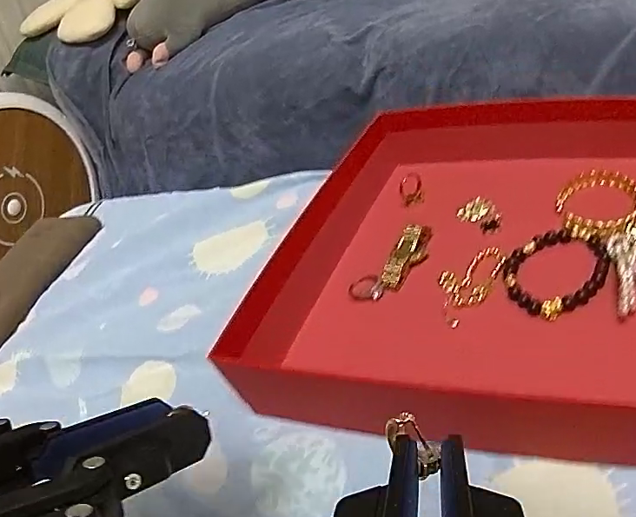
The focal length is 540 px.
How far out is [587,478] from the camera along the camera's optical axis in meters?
0.183

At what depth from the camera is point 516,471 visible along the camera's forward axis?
19.9 centimetres

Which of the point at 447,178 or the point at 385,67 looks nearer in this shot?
the point at 447,178

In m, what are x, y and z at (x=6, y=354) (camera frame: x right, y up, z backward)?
(-0.302, -0.081, -0.443)

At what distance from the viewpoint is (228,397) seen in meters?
0.297

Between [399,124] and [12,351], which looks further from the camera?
[12,351]

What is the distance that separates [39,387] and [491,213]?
0.365m

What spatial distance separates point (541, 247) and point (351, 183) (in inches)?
5.44

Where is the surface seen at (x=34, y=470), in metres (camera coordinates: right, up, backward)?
(-0.099, -0.066, -0.152)

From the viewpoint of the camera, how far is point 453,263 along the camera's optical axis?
0.312 m

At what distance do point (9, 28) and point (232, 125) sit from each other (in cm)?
96.9

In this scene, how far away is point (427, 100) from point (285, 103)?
262 mm

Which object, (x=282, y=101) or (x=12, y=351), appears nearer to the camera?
(x=12, y=351)

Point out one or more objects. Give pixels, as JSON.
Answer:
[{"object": "small gold earring", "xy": [409, 434]}]

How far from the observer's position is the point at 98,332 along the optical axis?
1.317ft

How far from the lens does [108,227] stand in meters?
0.556

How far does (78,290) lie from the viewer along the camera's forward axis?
46.7 cm

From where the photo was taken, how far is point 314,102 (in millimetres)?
892
